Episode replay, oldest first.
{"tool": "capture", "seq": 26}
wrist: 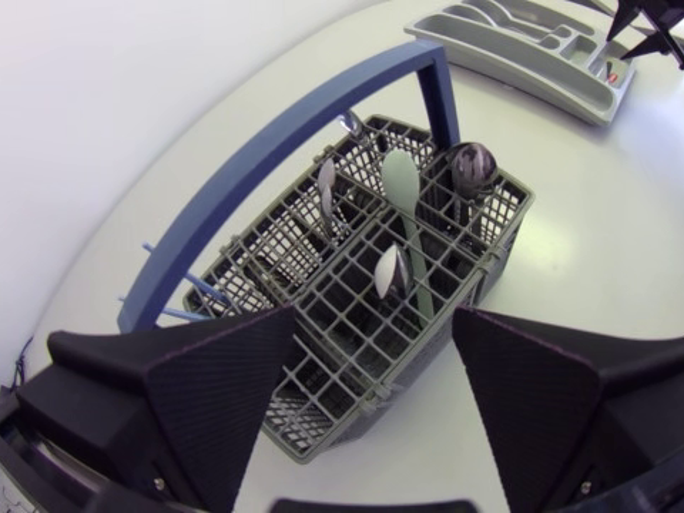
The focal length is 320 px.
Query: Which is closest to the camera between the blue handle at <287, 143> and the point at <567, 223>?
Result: the blue handle at <287, 143>
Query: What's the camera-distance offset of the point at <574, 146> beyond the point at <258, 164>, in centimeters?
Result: 19.5 centimetres
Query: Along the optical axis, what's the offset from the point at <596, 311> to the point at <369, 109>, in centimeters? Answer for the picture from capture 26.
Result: 20.4 centimetres
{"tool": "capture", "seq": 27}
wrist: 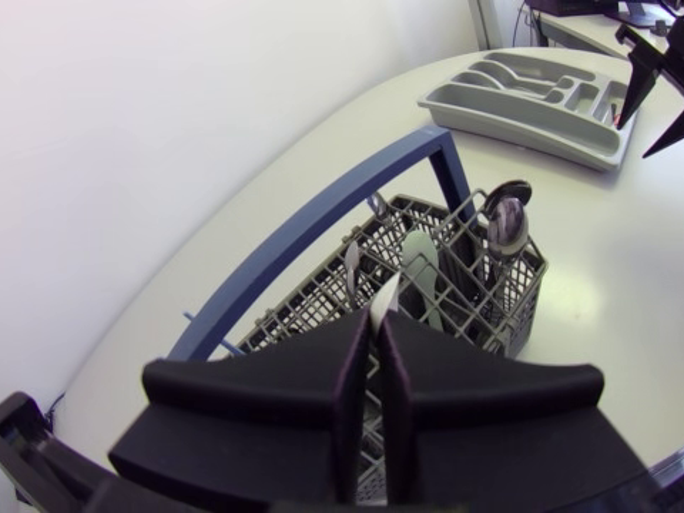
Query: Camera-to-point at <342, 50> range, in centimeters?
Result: 71.0 centimetres
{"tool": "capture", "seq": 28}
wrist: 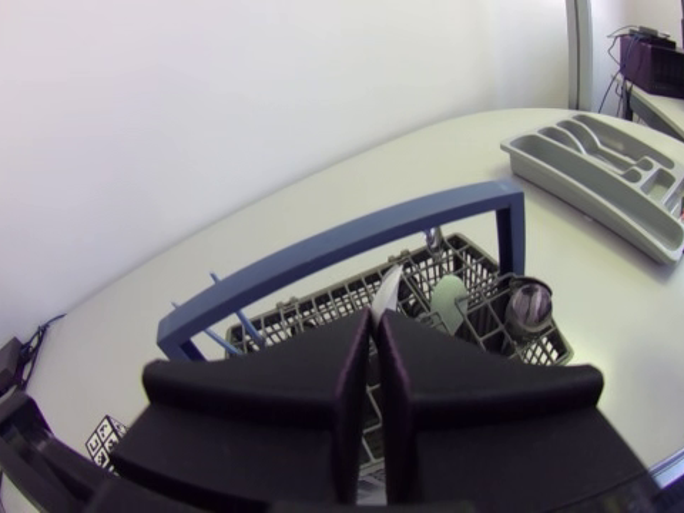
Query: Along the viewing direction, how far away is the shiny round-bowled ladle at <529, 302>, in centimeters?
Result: 17.0 centimetres
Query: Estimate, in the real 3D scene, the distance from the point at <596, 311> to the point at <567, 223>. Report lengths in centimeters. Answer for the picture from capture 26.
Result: 9.9 centimetres
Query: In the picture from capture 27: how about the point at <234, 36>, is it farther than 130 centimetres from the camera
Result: no
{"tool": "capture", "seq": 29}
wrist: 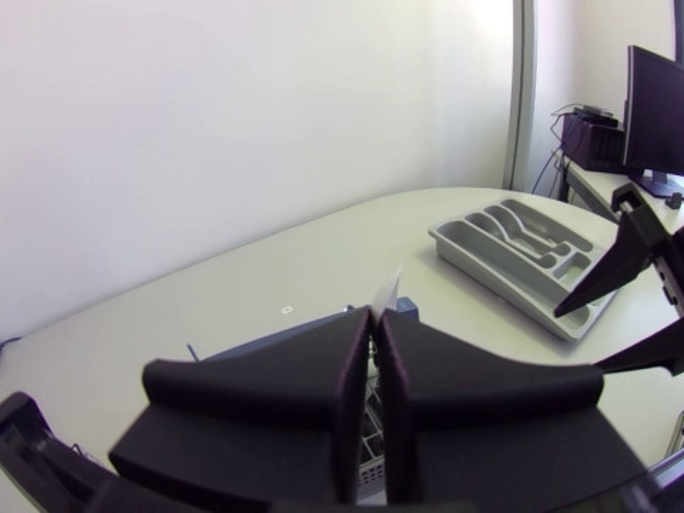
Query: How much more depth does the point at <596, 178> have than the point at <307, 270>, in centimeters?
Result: 27.6 centimetres
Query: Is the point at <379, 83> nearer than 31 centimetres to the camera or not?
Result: no
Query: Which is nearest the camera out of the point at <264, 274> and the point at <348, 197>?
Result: the point at <264, 274>
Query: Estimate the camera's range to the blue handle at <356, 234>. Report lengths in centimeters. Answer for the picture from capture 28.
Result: 14.1 centimetres
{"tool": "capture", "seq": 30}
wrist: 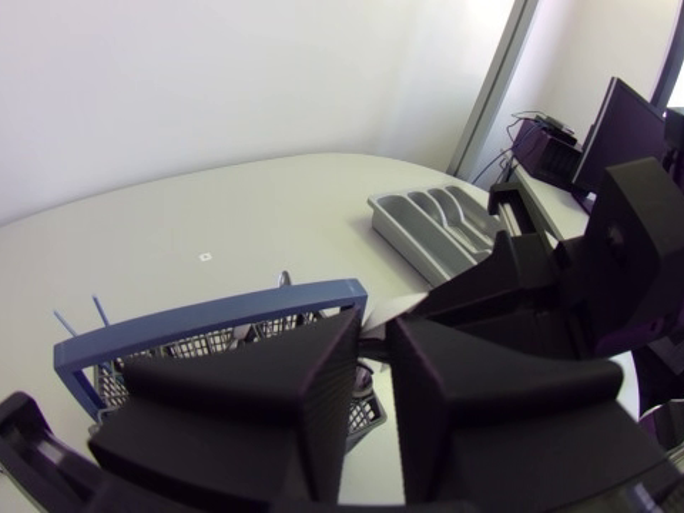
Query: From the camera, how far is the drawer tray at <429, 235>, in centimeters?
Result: 59.7 centimetres
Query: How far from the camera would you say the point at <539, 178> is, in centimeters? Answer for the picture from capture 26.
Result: 30.5 centimetres
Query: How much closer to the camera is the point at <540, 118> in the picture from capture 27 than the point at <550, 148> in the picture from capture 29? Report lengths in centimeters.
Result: 93.6 centimetres
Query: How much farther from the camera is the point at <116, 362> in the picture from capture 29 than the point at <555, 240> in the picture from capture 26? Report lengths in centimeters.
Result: 18.4 centimetres
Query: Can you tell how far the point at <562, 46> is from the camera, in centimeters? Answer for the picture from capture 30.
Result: 126.7 centimetres
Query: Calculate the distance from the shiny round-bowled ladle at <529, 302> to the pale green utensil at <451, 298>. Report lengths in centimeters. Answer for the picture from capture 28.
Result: 5.3 centimetres
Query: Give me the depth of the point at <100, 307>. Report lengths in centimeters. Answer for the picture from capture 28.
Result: 55.5 centimetres
